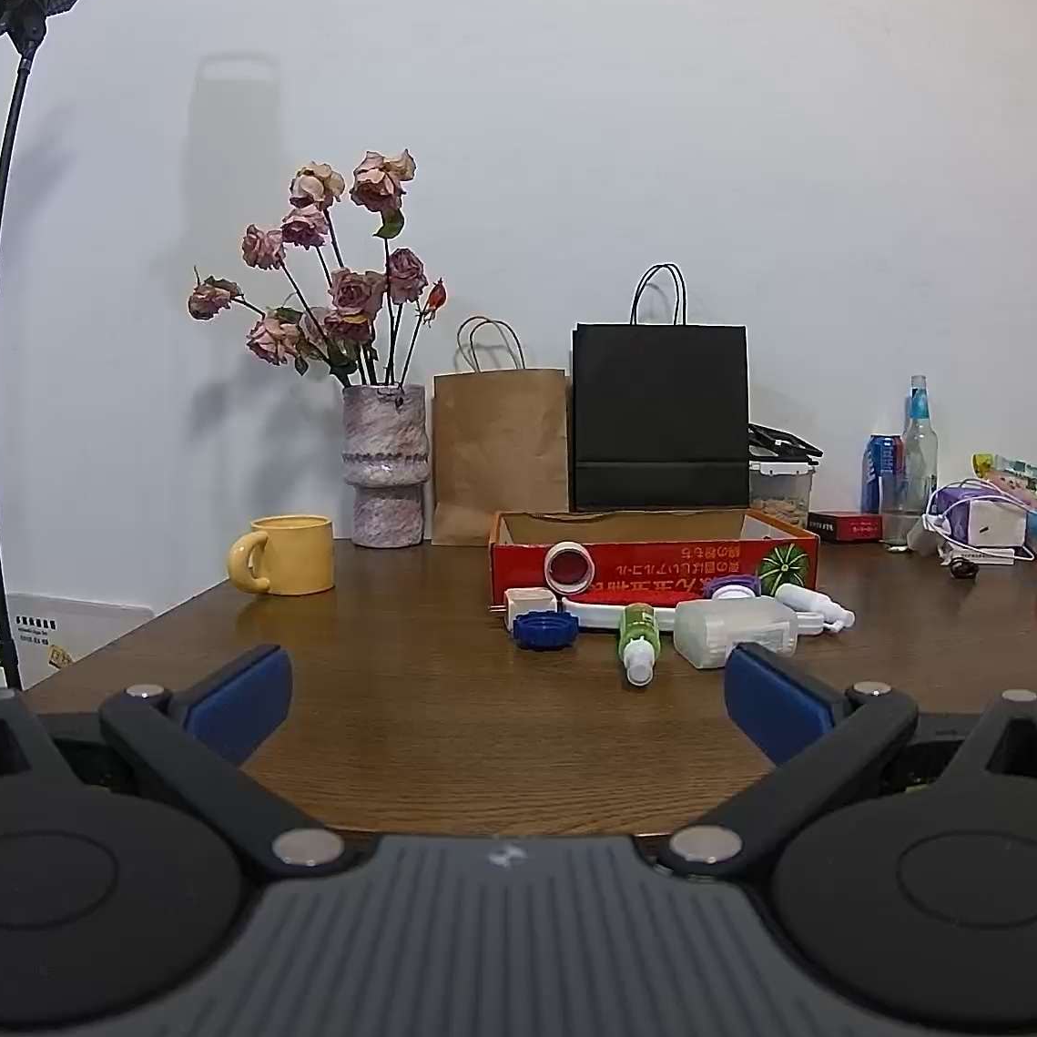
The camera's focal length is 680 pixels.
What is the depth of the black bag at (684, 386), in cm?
100.1
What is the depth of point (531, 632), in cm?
54.7
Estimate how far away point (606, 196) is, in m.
1.042
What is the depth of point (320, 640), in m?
0.575
